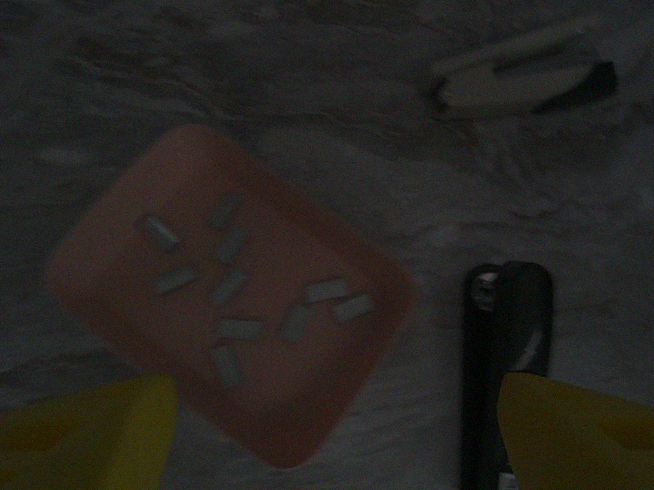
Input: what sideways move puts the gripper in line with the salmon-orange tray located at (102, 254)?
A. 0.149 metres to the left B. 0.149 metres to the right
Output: A.
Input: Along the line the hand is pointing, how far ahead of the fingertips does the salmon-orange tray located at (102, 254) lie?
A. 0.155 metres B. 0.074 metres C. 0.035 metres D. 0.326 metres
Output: A.
